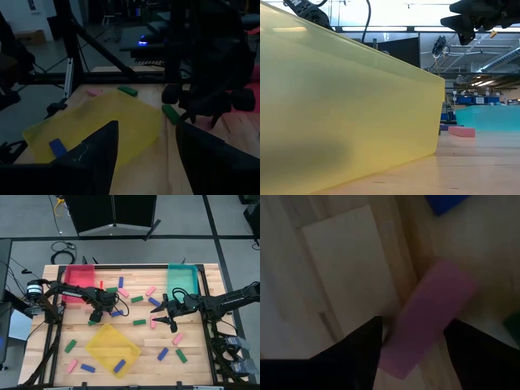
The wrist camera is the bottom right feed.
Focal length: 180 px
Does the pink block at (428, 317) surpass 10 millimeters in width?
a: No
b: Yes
b
